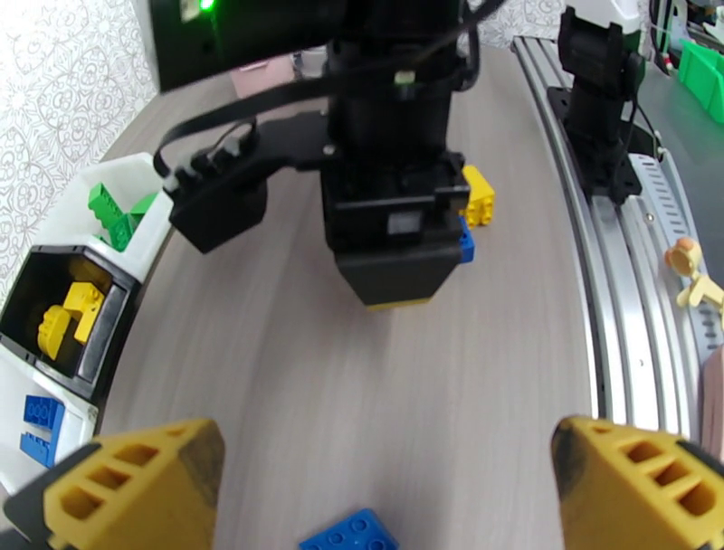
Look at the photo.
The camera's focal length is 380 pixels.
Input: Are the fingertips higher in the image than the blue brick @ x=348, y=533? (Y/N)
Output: Y.
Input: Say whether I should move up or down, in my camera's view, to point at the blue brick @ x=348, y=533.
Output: Down.
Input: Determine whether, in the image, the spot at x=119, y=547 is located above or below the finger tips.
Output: Below.
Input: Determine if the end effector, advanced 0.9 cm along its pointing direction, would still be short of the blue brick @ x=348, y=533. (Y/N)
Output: Y.
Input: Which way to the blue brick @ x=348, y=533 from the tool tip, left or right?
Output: Left.
